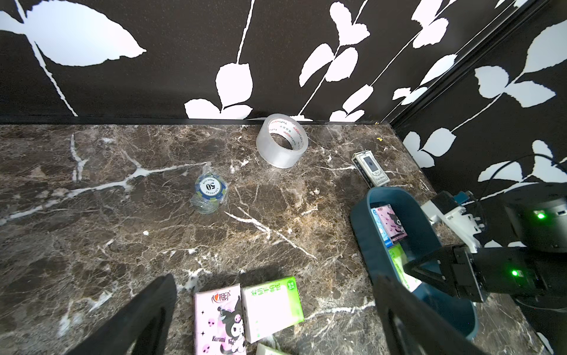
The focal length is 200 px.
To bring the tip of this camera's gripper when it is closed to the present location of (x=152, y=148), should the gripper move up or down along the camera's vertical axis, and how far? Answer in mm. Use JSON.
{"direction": "up", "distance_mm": 86}

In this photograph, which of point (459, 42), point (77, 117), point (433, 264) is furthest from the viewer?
point (459, 42)

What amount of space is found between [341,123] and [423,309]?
0.579m

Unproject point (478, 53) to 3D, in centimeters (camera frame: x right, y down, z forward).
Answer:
(56.4, -31.0, 55.8)

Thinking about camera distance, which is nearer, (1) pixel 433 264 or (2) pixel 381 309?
(2) pixel 381 309

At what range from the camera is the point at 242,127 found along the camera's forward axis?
1.370ft

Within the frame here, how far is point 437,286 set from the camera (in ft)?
1.038

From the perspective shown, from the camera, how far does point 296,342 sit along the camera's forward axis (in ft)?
0.881

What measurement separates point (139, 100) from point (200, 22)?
0.523 feet

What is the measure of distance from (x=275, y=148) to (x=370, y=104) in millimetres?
411

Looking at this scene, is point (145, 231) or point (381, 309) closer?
point (381, 309)

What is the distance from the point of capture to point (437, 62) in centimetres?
55.6

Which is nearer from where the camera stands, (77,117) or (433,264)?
(77,117)

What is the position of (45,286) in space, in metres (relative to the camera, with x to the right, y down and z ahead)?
(-0.233, 0.108, 0.199)

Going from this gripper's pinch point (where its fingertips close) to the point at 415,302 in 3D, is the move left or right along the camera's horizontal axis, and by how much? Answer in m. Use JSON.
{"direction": "right", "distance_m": 0.051}

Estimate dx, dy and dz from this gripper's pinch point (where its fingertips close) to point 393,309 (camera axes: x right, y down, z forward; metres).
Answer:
(0.048, 0.003, -0.012)

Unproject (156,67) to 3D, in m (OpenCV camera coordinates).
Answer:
(-0.184, -0.147, 0.300)

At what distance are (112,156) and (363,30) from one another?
1.557ft

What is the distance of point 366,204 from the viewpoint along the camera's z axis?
35.3cm

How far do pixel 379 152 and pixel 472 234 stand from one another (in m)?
0.325

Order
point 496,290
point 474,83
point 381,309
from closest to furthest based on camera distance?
1. point 381,309
2. point 496,290
3. point 474,83

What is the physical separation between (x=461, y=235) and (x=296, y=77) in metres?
0.389

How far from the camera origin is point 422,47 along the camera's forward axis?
484 millimetres

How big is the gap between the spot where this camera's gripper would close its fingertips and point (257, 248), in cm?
22.2

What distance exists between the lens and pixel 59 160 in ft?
0.837

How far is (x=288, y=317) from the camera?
252 millimetres

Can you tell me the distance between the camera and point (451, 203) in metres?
0.323
